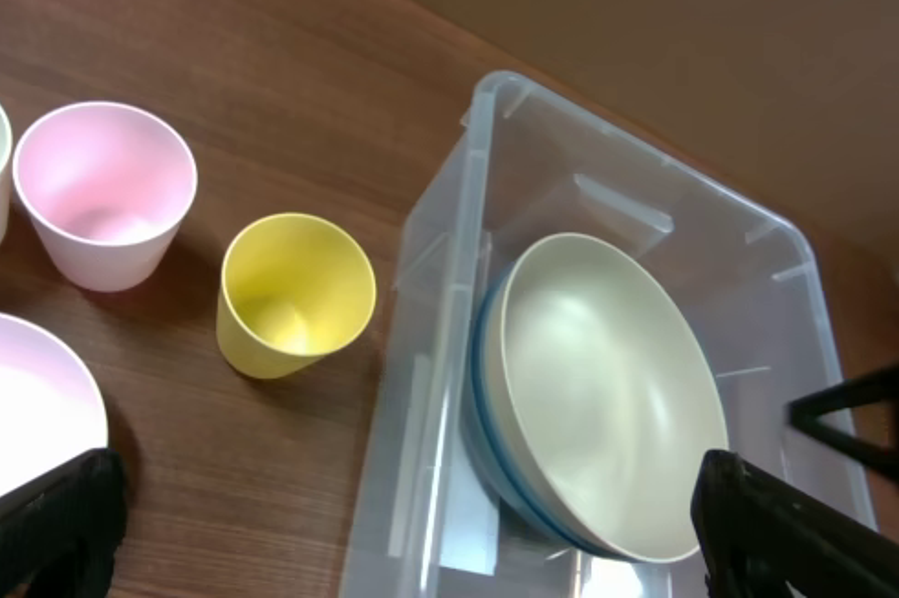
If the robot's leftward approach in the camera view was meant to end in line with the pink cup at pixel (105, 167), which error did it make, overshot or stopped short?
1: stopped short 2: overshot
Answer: 1
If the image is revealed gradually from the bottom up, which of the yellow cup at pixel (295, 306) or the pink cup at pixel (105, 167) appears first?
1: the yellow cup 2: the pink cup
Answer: 1
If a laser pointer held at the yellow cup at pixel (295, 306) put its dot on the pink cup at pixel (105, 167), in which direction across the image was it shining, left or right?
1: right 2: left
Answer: 2
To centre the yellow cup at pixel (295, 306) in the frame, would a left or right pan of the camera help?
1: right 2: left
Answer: 2
